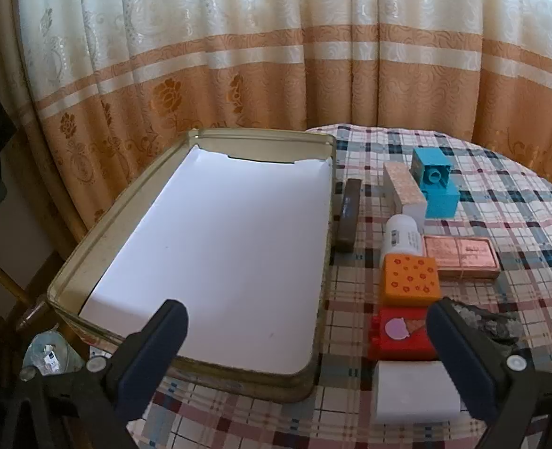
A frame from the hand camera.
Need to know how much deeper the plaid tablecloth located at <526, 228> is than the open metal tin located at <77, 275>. 3.6 centimeters
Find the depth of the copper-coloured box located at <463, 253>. 21.0 centimeters
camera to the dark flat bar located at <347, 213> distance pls 26.4 centimeters
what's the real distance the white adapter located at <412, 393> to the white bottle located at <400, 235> 12.3 centimeters
